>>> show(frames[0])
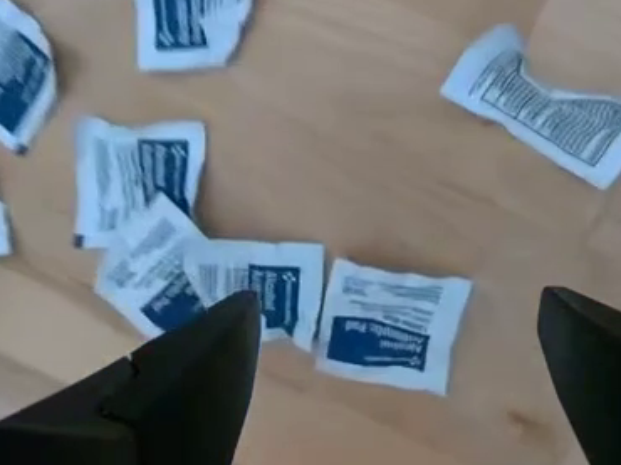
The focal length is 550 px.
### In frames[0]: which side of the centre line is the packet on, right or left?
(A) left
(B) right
(B) right

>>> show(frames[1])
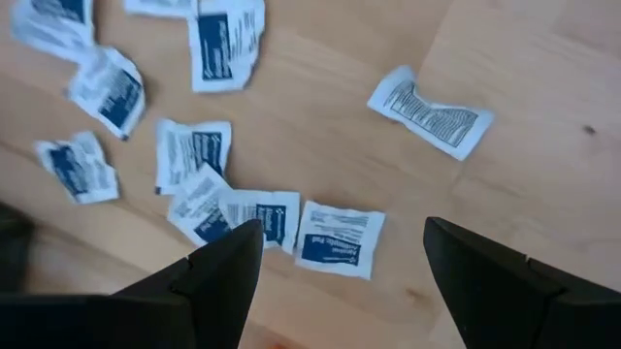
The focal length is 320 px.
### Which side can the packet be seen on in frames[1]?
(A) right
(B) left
(A) right

